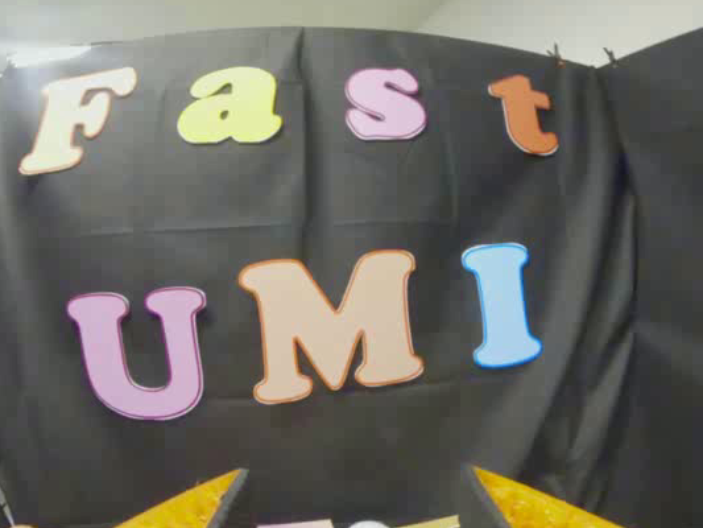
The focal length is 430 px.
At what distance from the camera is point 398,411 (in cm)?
87.1

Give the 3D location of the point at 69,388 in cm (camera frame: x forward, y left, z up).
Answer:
(77.0, 62.7, -29.4)

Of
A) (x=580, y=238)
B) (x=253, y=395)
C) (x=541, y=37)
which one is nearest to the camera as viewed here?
(x=253, y=395)

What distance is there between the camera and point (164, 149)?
885 mm

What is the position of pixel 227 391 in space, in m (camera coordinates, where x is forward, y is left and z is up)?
(0.826, 0.257, -0.294)

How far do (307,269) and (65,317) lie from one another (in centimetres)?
55.7

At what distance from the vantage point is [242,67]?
94.3 centimetres

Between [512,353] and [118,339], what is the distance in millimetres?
875

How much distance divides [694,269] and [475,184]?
0.594m

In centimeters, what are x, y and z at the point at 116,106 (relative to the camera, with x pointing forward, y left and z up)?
(88.0, 56.7, 45.4)

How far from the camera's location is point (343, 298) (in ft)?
2.904

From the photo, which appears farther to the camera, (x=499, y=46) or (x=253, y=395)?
(x=499, y=46)

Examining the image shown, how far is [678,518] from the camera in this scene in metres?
0.643

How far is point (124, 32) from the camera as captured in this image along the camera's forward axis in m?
1.939

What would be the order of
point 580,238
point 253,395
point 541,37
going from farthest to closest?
point 541,37
point 580,238
point 253,395

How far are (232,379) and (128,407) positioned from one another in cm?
25.0

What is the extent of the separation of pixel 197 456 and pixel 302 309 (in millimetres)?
432

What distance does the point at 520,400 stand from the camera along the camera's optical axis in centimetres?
90.4

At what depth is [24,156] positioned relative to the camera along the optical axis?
82.1 cm

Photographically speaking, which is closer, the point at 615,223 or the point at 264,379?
the point at 264,379

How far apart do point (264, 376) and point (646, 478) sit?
1.006 metres

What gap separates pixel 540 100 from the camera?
106.2cm

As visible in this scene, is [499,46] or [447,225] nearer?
[447,225]
